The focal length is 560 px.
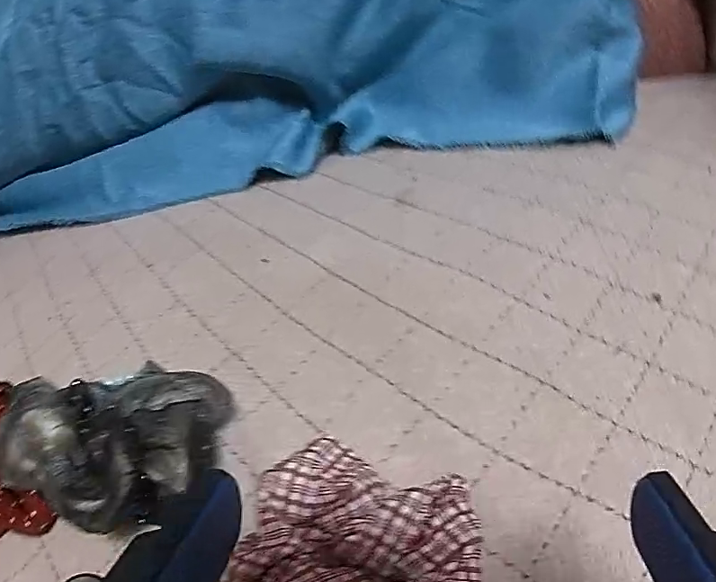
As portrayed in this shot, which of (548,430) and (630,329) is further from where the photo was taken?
(630,329)

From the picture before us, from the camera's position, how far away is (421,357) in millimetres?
233

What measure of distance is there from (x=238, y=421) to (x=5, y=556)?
138 millimetres

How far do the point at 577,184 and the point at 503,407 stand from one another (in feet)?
0.56

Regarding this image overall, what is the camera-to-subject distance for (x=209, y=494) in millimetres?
103

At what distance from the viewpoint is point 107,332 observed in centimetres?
30.7

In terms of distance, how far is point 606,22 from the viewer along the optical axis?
0.35 m

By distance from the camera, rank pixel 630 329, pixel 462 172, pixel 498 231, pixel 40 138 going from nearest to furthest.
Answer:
pixel 630 329
pixel 498 231
pixel 462 172
pixel 40 138

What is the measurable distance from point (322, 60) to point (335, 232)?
177 mm

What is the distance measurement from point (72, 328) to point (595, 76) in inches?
15.84

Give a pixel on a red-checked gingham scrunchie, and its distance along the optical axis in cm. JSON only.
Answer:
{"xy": [363, 570], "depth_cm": 14.2}

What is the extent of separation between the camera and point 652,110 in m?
0.37

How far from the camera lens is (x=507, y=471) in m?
0.18

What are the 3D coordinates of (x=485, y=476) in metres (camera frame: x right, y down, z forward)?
(0.044, 0.065, 0.182)

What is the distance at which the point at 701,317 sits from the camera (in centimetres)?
20.7

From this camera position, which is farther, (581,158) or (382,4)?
(382,4)

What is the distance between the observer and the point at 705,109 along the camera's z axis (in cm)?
36.4

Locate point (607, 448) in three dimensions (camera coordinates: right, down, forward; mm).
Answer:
(87, 56, 175)
